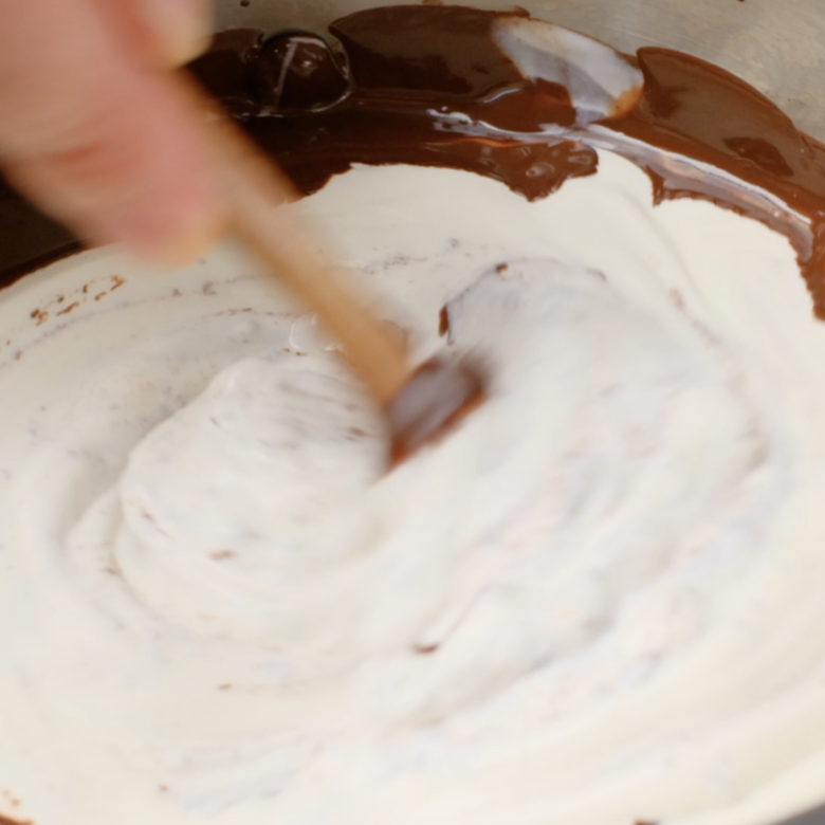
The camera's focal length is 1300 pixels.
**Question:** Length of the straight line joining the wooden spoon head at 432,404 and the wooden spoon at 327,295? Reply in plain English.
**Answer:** Straight-line distance, the wooden spoon head at 432,404 to the wooden spoon at 327,295: 2.6 inches.

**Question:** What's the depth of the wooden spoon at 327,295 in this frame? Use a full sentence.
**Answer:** The wooden spoon at 327,295 lies at roughly 19.5 inches from the camera.

